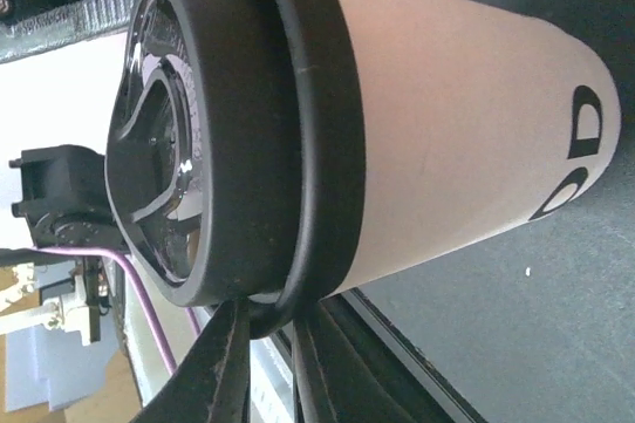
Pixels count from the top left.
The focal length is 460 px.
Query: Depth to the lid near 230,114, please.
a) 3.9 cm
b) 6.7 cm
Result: b)
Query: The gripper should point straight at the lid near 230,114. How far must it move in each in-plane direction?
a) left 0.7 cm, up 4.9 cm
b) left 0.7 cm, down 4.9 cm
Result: a)
